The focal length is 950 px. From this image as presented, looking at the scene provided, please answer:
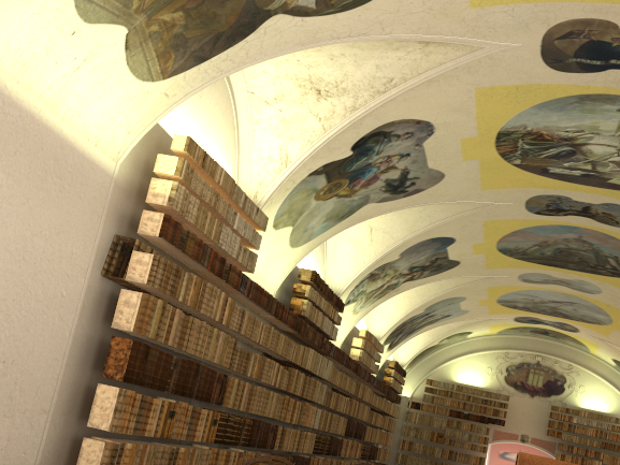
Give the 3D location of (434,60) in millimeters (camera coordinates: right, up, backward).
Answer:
(1741, 2395, -13308)

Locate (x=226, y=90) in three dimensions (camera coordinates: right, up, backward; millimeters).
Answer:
(-1228, 2082, -14115)

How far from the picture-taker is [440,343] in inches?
1504

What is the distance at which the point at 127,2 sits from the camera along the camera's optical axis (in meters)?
9.21

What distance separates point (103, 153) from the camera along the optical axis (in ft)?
34.4

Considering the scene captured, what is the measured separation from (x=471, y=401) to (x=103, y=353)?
2833 cm

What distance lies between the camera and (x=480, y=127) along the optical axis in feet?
51.9

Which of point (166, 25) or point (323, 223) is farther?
point (323, 223)

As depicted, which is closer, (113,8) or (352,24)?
(113,8)

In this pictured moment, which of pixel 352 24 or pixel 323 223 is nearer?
pixel 352 24

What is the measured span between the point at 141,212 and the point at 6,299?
308 centimetres

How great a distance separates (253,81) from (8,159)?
599 centimetres

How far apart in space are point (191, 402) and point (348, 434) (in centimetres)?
1197

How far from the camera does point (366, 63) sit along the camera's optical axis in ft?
44.4

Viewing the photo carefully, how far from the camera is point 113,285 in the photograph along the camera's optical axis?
452 inches

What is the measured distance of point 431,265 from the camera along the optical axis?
82.2 ft

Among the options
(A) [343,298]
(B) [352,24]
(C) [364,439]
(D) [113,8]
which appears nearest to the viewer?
(D) [113,8]

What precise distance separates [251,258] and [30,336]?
5.33 meters

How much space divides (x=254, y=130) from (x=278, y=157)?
0.57 metres

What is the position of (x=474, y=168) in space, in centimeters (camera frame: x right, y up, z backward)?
(309, 121, -1787)

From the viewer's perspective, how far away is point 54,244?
9755mm

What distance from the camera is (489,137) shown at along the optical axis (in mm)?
16335

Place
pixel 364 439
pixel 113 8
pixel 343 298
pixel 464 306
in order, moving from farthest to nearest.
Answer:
pixel 464 306, pixel 364 439, pixel 343 298, pixel 113 8
